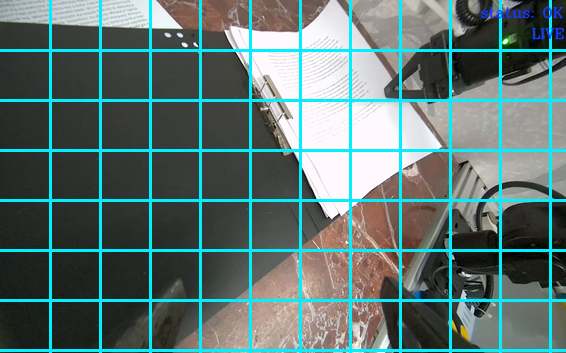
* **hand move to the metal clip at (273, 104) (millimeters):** 9 to the left, 48 up, 222 forward
